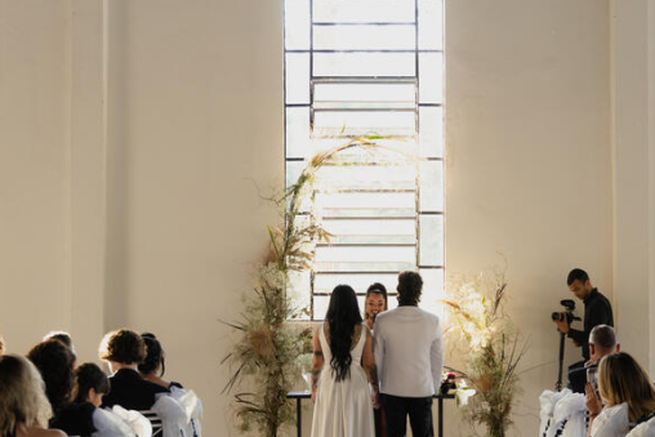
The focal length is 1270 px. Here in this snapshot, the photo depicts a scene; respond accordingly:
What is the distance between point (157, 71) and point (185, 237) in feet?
4.77

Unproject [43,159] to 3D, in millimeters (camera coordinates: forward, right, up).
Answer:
(10875, -2429, 505)

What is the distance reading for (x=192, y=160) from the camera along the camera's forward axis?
35.9ft

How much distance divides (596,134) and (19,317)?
5164 millimetres

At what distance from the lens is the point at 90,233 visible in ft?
34.7

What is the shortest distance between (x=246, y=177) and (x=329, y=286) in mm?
1187

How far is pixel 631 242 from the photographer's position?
1053cm

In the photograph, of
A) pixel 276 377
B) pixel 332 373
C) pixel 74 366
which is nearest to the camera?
pixel 74 366

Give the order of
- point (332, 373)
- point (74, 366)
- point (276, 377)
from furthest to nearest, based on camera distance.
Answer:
point (276, 377) → point (332, 373) → point (74, 366)

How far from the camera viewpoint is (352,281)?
1102 centimetres

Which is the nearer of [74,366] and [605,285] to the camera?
[74,366]

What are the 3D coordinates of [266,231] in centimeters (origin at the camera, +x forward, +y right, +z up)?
(1087, -53, -11)

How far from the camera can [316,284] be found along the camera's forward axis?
1097 centimetres

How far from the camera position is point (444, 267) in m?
10.9

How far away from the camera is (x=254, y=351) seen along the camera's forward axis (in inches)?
413

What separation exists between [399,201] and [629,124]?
2.06 m

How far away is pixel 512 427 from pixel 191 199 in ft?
11.0

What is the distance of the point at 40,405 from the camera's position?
436cm

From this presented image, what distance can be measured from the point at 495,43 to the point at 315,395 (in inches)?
151

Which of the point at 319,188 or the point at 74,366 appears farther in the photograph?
the point at 319,188

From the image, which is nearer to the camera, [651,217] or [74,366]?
[74,366]

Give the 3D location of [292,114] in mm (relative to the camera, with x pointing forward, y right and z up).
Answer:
(11088, -309, 908)

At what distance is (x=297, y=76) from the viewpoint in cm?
1113
